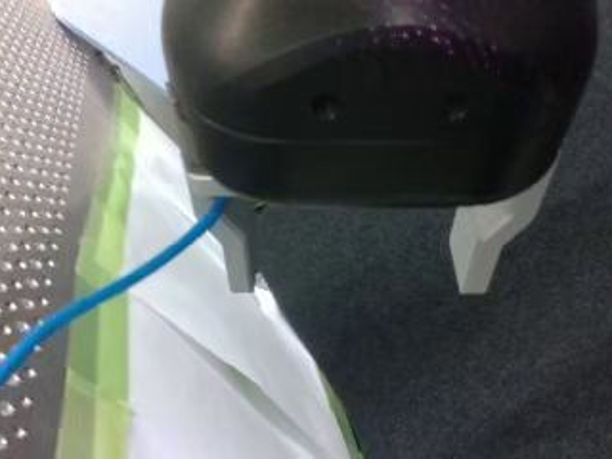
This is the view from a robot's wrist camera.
Given the spot at pixel (21,71) and the spot at pixel (297,410), the farther one from the lens is the spot at pixel (297,410).
Measured in 3D, the distance from the spot at pixel (387,383) to the spot at pixel (90,257) is 46 cm.
The depth of the spot at pixel (324,320) is 83 cm.
From where the picture was taken, the spot at pixel (461,364) is about 71 cm away.
As far as I can tell, the spot at pixel (387,383) is 77 cm from the camera.
From the viewpoint of this photo, the spot at pixel (90,257) is 45 cm away.
Looking through the camera, the spot at pixel (138,232) is about 56 cm away.
The distance from the spot at pixel (21,71) to the spot at pixel (324,320) is 49 cm.
